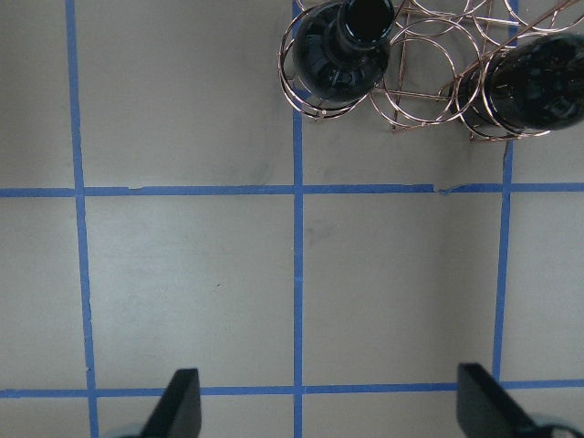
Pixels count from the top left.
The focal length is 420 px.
Compared with the fingertips, the bottle at (358,57) sits off to the side by 1.1 inches right.
In the tool frame, the up-or-down offset from the tool line to the bottle at (358,57) is 5.8 inches up.
For the fingertips to be even with the bottle at (358,57), the arm must advance 5.0 inches.
